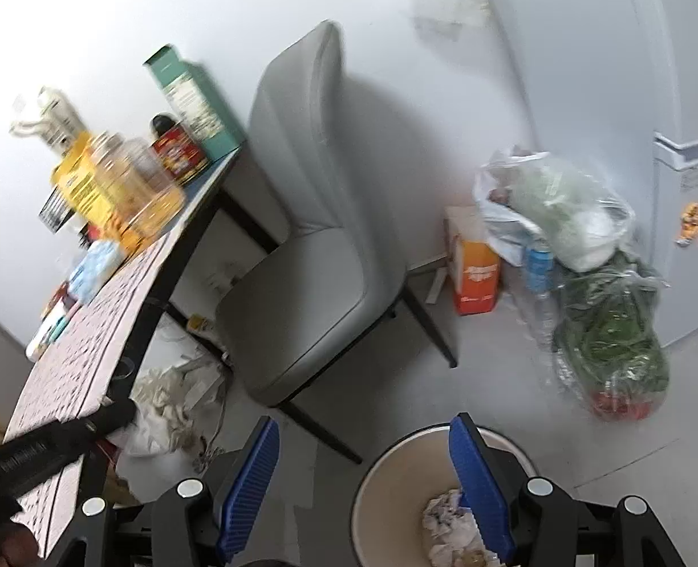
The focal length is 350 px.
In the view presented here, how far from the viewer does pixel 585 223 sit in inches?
20.98

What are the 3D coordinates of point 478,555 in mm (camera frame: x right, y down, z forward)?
(213, 441, 417)

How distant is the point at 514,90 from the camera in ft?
2.492

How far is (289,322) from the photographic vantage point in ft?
2.236

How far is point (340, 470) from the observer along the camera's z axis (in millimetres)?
866

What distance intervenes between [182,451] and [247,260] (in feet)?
2.696

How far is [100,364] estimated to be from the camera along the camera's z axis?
293mm

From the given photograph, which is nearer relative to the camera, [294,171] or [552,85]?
[552,85]

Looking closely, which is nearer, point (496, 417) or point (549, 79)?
point (549, 79)

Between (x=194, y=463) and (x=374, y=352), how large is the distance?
81.9 centimetres

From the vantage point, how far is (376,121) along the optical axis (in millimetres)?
849

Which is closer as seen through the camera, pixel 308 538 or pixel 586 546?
pixel 586 546

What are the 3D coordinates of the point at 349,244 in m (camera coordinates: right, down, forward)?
(0.002, -0.088, 0.785)

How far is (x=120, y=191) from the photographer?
0.522 meters

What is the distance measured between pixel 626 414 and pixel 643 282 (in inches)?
11.50

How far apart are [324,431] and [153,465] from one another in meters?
1.040

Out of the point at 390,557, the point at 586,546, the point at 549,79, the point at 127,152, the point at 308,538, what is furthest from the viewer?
the point at 308,538

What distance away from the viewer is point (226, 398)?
129.4 centimetres

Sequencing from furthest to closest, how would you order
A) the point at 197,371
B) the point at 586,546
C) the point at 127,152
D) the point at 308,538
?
the point at 197,371 > the point at 308,538 > the point at 127,152 > the point at 586,546

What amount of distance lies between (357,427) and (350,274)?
0.486 metres

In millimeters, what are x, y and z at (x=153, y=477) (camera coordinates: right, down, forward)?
(-860, 799, 1167)

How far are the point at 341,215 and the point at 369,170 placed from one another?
9.3 centimetres

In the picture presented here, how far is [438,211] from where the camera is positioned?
101.7cm
